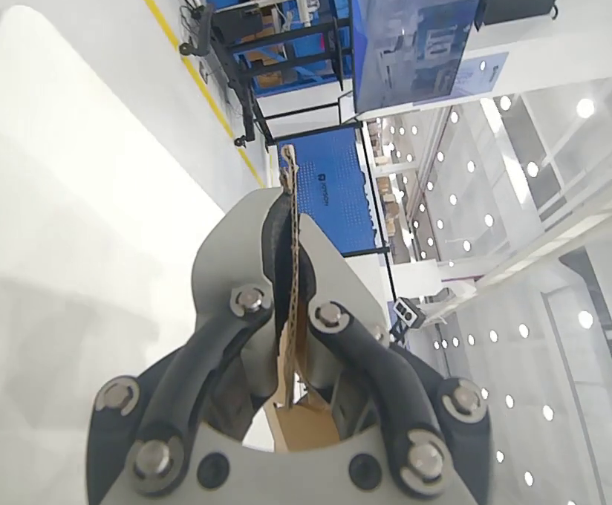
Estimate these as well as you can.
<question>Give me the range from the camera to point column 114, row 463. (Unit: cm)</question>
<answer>Its depth is about 6.5 centimeters.</answer>
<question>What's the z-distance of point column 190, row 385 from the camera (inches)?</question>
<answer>About 2.8 inches.</answer>
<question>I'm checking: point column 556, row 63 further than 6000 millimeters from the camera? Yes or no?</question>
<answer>no</answer>
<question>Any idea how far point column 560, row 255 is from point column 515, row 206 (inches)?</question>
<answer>Around 35.9 inches, point to point.</answer>
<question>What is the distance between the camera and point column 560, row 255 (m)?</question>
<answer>Somewhere near 4.828 meters.</answer>
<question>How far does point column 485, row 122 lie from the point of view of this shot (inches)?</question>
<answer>Its depth is about 215.6 inches.</answer>
